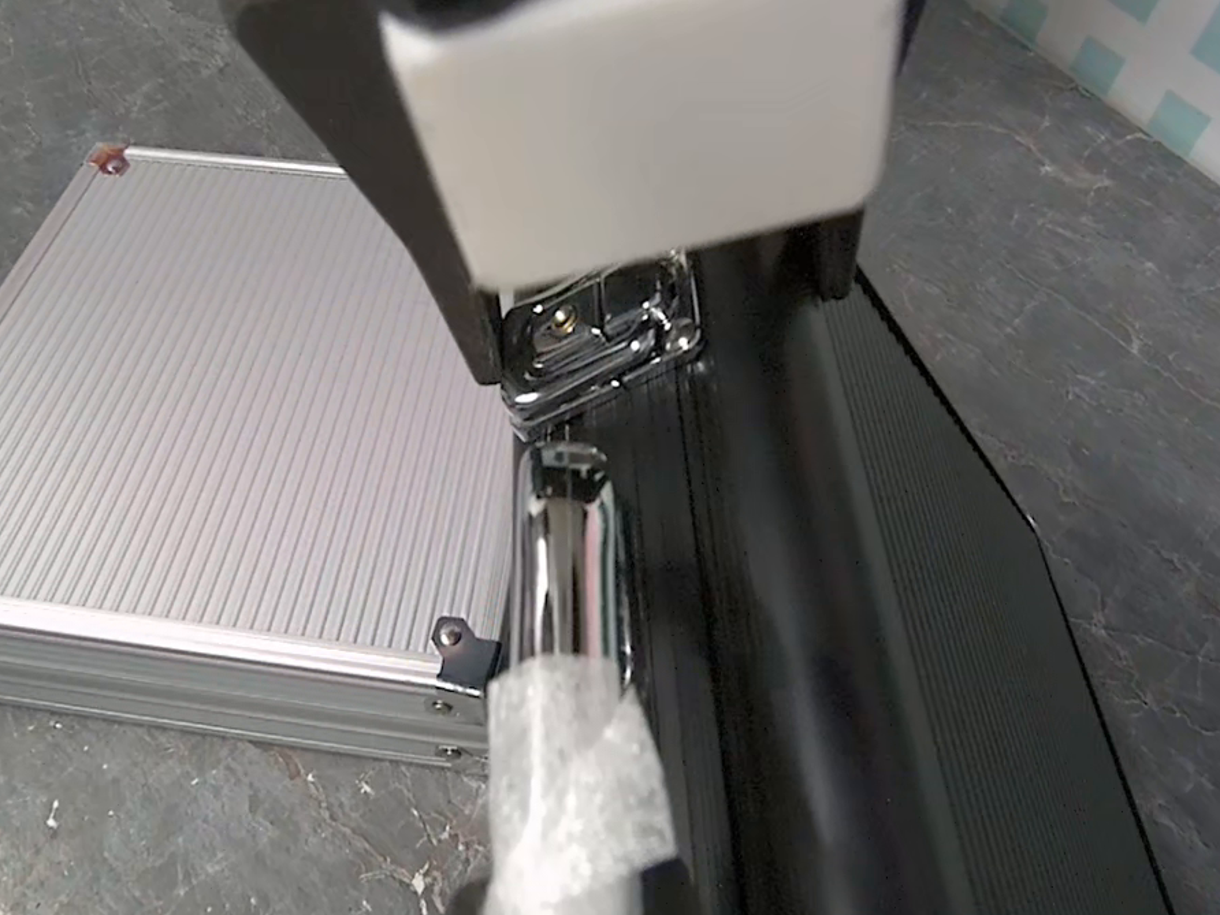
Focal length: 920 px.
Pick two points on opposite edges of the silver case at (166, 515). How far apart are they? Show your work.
True size ≈ 20.9 cm
Edge pixels: (136, 720), (219, 157)
Size in the image = √((219 − 136)² + (720 − 157)²) = 569 px
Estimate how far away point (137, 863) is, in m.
0.28
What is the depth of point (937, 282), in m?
0.43
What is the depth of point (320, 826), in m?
0.29
